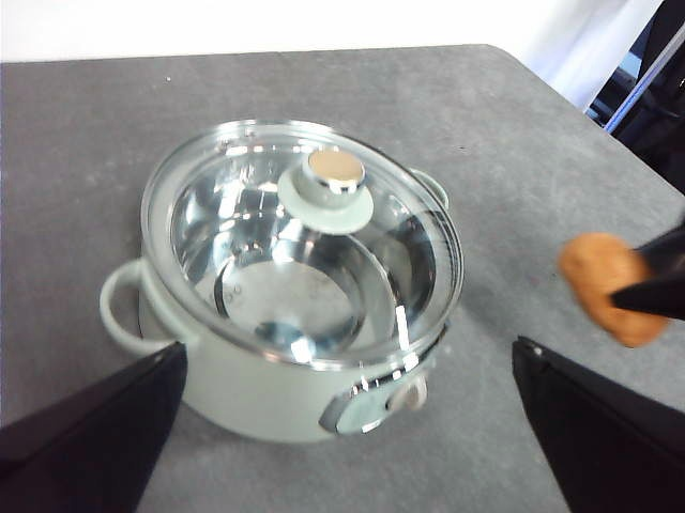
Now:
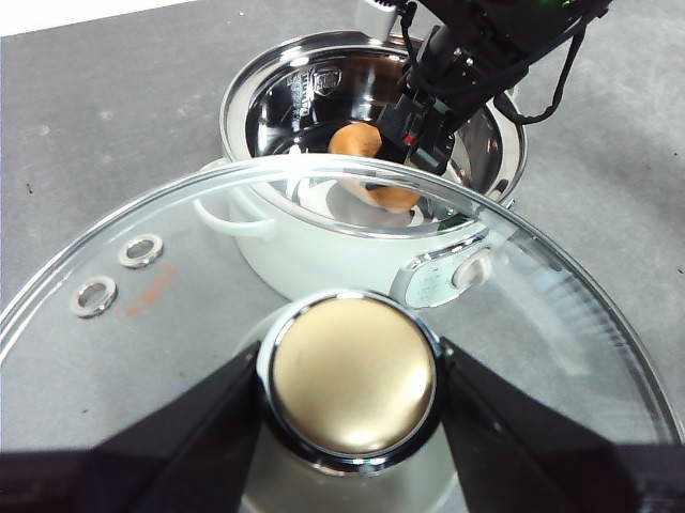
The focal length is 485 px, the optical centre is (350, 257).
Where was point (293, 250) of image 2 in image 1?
[217, 370]
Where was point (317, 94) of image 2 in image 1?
[249, 184]
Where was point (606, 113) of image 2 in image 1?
[516, 219]
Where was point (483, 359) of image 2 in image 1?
[408, 479]
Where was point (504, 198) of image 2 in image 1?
[439, 319]
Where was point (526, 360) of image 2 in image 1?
[449, 479]
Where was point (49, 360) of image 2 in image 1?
out of view
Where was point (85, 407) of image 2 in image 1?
out of view
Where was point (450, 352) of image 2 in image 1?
on the gripper
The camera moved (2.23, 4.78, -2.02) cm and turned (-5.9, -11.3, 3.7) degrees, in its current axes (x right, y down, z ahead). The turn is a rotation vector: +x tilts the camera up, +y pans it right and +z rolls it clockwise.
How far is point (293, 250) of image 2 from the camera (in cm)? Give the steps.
In image 1: (217, 370)
Lens distortion: small
Corrected for the turn = (217, 370) rotated by (5.9, 11.3, -3.7) degrees = (323, 320)
Disparity in y = 320 − 250 = 70 px
Pixels from centre = 320 − 257 = 63 px
Depth = (focal length × move down − pixels from centre × move ahead) ÷ disparity = (485 × 4.78 − 63 × (-2.02)) ÷ 70 = (2318.3 − (-127.26)) ÷ 70 = 2445.56 ÷ 70 = 34.9 cm
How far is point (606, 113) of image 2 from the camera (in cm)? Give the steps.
In image 1: (516, 219)
Lens distortion: small
Corrected for the turn = (516, 219) rotated by (5.9, 11.3, -3.7) degrees = (631, 147)
Disparity in y = 147 − 113 = 34 px
Pixels from centre = 147 − 257 = -110 px
Depth = (focal length × move down − pixels from centre × move ahead) ÷ disparity = (485 × 4.78 − (-110) × (-2.02)) ÷ 34 = (2318.3 − 222.2) ÷ 34 = 2096.1 ÷ 34 = 61.6 cm
